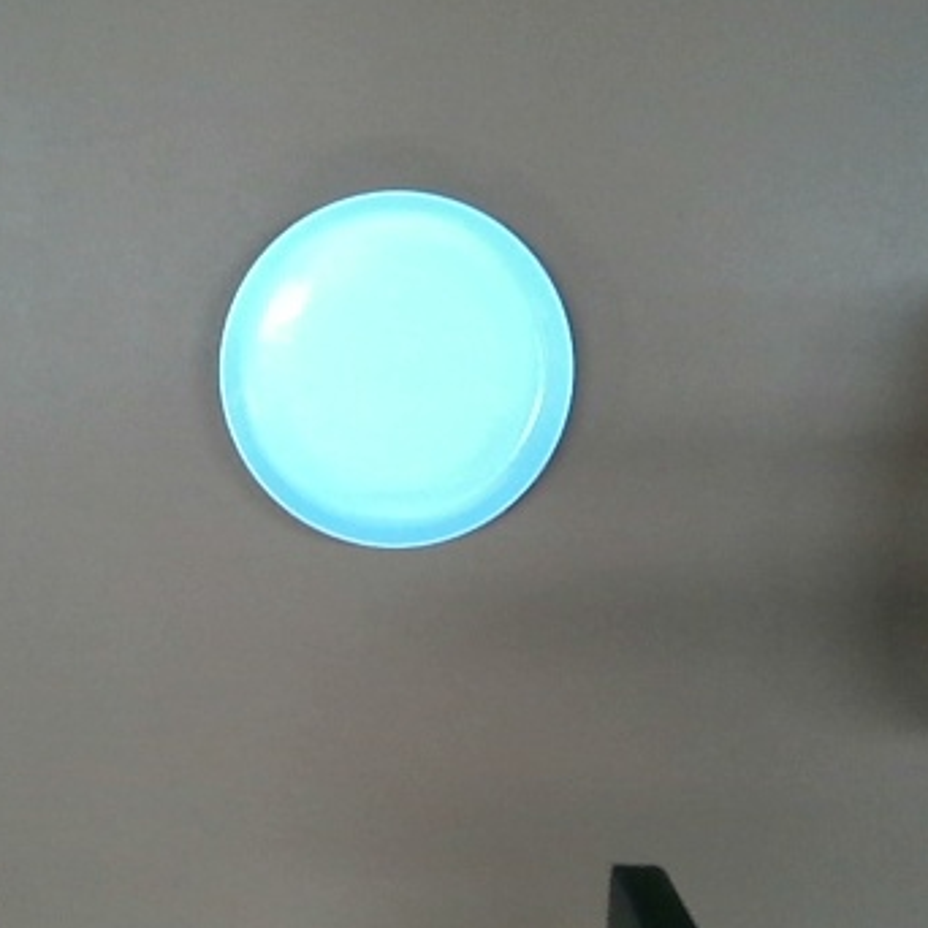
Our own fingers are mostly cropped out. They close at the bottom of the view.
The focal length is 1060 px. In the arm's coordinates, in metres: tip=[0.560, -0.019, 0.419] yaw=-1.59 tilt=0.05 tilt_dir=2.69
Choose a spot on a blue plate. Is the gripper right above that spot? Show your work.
Blue plate: pixel (394, 337)
Going straight down, the gripper lands at: (360, 544)
Error right in the image ≈ 0.020 m
Error up in the image ≈ 0.109 m
Image right, in the arm's axes = (cos(yaw), sin(yaw)) = (cos(-1.59), sin(-1.59)) = (-0.019, -1.000)
Image up, in the arm's axes = (-sin(yaw), cos(yaw)) = (1.000, -0.019)
Move = error right × image right + error up × image up = 0.020 × (-0.019, -1.000) + 0.109 × (1.000, -0.019) = (0.109, -0.022) m
Goal = tip + move = (0.560, -0.019) + (0.109, -0.022) = (0.669, -0.041) m
Distance to move = √(0.109² + (-0.022)²) = 0.111 m
Lined up (within 0.02 m)? 0.111 ≥ 0.02, so no
